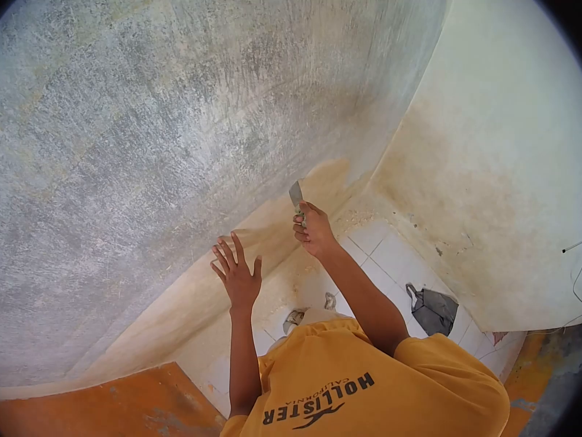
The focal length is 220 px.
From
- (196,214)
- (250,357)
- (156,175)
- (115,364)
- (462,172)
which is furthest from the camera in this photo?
(462,172)

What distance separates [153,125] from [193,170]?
0.102 metres

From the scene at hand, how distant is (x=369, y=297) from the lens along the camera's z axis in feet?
1.356

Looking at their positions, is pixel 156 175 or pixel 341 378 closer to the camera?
pixel 156 175

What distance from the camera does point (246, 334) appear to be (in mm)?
444

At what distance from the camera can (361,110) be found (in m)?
0.553

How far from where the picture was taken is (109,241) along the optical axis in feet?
0.769

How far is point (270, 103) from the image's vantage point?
295 millimetres

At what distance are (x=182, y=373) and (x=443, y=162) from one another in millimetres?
2133

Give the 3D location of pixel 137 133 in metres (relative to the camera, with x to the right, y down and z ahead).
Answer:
(-0.154, -0.089, 0.176)

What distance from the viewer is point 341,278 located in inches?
17.05

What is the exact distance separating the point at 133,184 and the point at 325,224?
36.2 cm

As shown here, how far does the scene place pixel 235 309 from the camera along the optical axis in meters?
0.469

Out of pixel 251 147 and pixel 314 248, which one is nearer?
pixel 251 147

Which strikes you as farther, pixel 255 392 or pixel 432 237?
pixel 432 237

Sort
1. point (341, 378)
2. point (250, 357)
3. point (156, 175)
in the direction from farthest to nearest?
point (250, 357), point (341, 378), point (156, 175)

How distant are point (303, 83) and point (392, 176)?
1250mm

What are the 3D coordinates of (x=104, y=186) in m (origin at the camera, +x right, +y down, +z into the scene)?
(-0.204, -0.038, 0.180)

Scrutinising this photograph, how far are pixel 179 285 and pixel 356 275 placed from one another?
0.441 m

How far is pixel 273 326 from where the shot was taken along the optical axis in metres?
1.441

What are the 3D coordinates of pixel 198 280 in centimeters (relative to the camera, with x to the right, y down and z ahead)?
(-27.2, 18.4, 60.5)

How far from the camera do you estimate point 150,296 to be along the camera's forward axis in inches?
17.25

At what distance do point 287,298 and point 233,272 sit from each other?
1.068 meters
